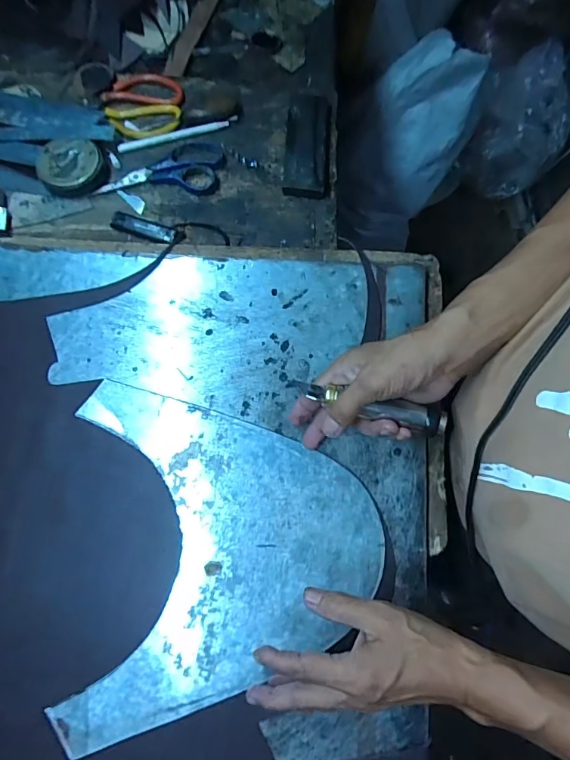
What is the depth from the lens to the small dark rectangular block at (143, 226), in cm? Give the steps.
Edge pixels: (111, 218), (175, 238)
Real size across the view ≈ 8.0 cm
Apparent size = √((175 - 111)² + (238 - 218)²) = 67 px
Focal length ≈ 440 px
Depth = focal length × real size / apparent size = 440 × 8.0 / 67 = 52.5 cm
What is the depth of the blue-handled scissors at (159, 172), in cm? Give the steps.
Edge pixels: (96, 191), (215, 192)
Real size across the view ≈ 14.8 cm
Apparent size = √((215 - 96)² + (192 - 191)²) = 119 px
Depth = focal length × real size / apparent size = 440 × 14.8 / 119 = 54.7 cm
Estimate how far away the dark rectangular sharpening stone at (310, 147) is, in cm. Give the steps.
Edge pixels: (307, 94), (306, 198)
Real size across the view ≈ 13.1 cm
Apparent size = √((307 - 306)² + (198 - 94)²) = 104 px
Depth = focal length × real size / apparent size = 440 × 13.1 / 104 = 55.4 cm
